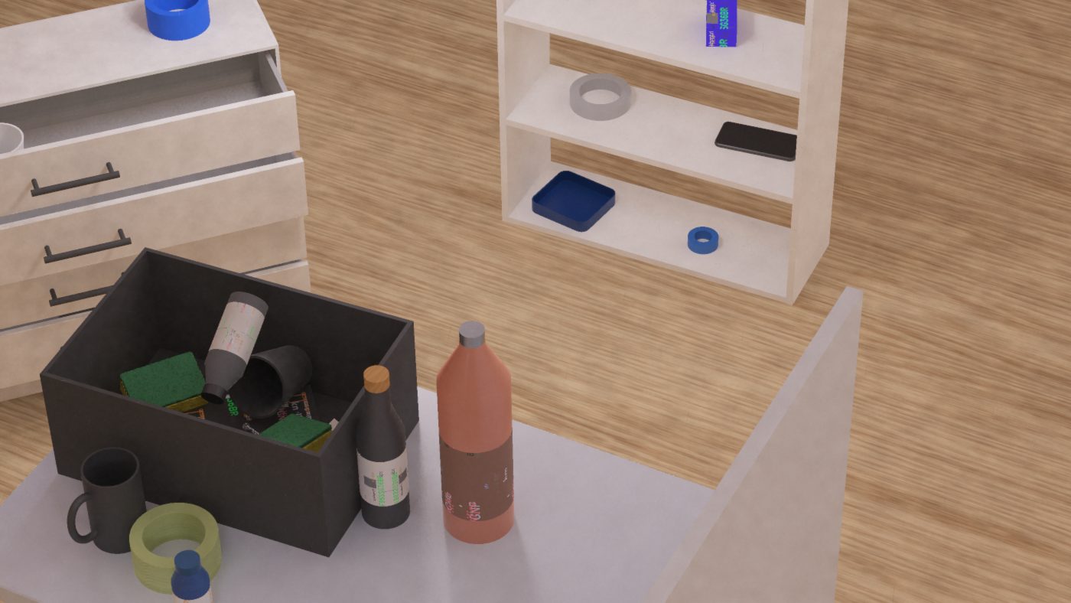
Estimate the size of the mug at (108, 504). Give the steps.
Actual size ≈ 12.6 cm
Edge pixels: (97, 546), (125, 448)
Size in the image = √((125 - 97)² + (546 - 448)²) = 102 px
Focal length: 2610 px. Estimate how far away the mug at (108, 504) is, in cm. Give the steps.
Depth = focal length · actual size / size in the image = 2610 · 12.6 / 102 = 322.4 cm
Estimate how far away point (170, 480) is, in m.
3.195
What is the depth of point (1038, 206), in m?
4.759
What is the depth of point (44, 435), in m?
4.336
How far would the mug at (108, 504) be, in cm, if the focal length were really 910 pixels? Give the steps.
Depth = focal length · actual size / size in the image = 910 · 12.6 / 102 = 112.4 cm
